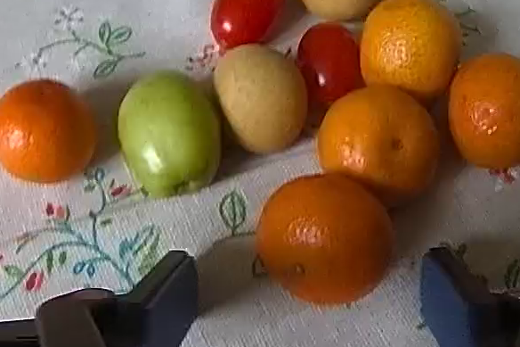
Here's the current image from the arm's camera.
Q: To reach the green fruit at (x=170, y=134) starting at the orange at (x=323, y=235), which would be the wrong way to move in the image, left or right?
A: right
Q: If the items were numbered upward starting from the bottom of the picture, which of the orange at (x=323, y=235) or the green fruit at (x=170, y=134) gets the larger number?
A: the green fruit
Q: False or true: from the camera, it is false that the green fruit at (x=170, y=134) is left of the orange at (x=323, y=235)?
A: false
